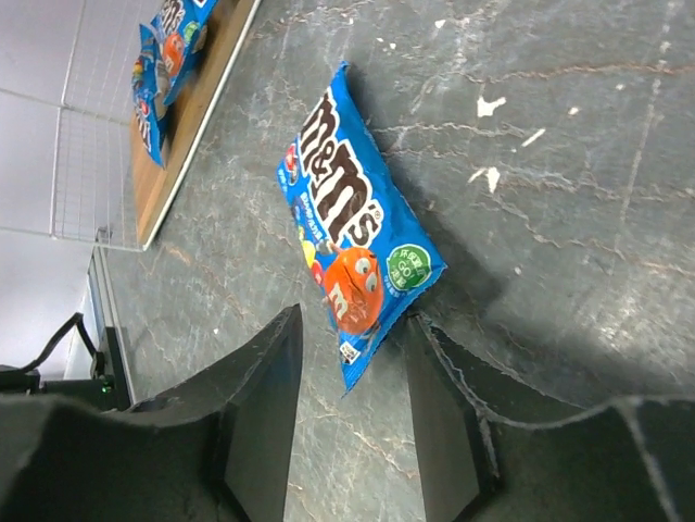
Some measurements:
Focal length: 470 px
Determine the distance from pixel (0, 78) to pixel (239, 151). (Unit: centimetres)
43.6
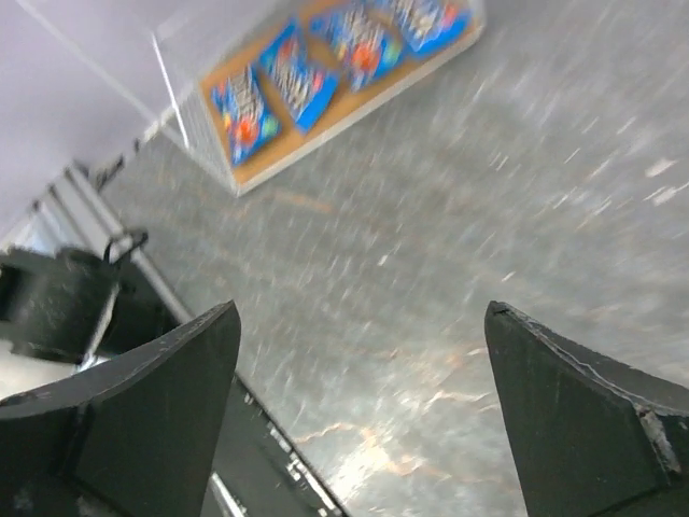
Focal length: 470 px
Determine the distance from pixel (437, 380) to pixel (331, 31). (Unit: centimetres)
37.2
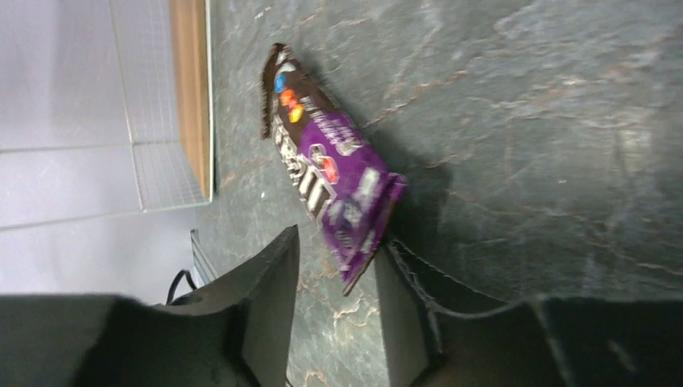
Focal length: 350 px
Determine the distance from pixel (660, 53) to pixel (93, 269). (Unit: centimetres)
76.9
